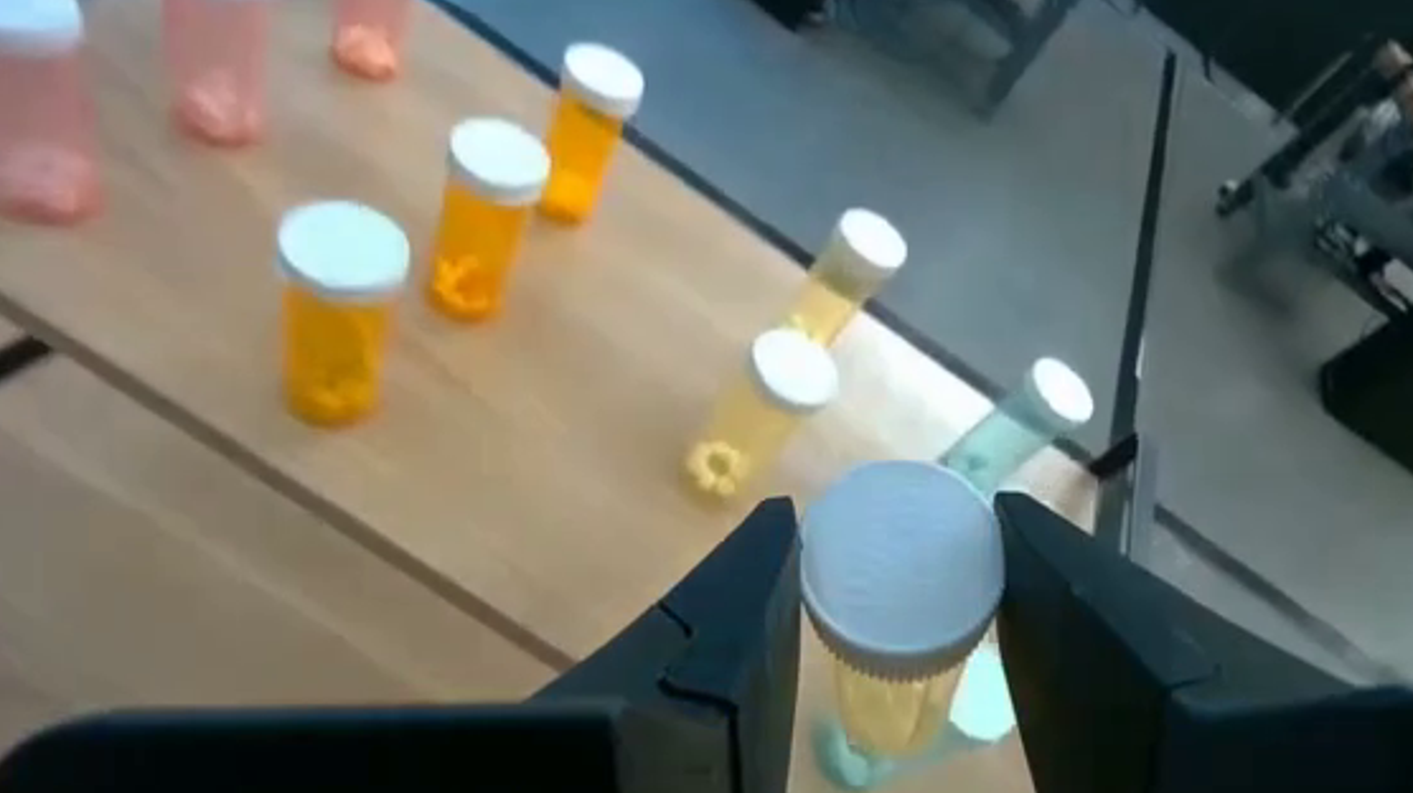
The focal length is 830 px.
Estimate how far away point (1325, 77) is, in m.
4.047
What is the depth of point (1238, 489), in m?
2.381
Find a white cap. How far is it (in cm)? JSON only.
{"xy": [898, 527], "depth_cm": 9.8}
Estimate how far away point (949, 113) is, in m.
2.863
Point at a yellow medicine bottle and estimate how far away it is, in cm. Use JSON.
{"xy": [344, 247], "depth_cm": 18.4}
